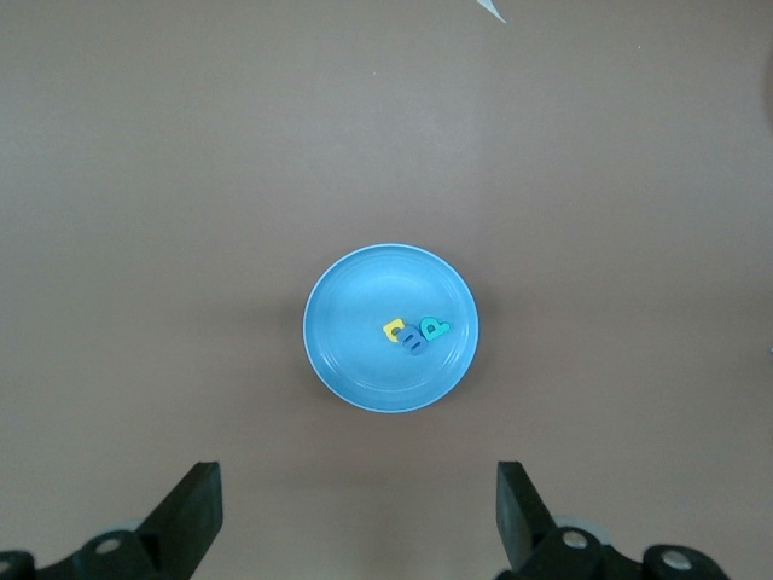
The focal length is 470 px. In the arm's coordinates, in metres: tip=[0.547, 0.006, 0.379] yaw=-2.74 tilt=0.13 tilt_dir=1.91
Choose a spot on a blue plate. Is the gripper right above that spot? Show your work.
Blue plate: at (384, 283)
Spot straight below the gripper: (383, 278)
Gap right in the image ≈ 0.001 m
Gap up in the image ≈ -0.006 m
Image right, in the arm's axes = (cos(yaw), sin(yaw)) = (cos(-2.74), sin(-2.74)) = (-0.920, -0.391)
Image up, in the arm's axes = (-sin(yaw), cos(yaw)) = (0.391, -0.920)
Move = gap right * image right + gap up * image up = 0.001 * (-0.920, -0.391) + (-0.006) * (0.391, -0.920) = (-0.003, 0.005) m
Goal = tip + move = (0.547, 0.006) + (-0.003, 0.005) = (0.544, 0.011) m
Length of the move = sqrt((-0.003)^2 + 0.005^2) = 0.006 m
Lined up (within 0.02 m)? 0.006 < 0.02, so yes
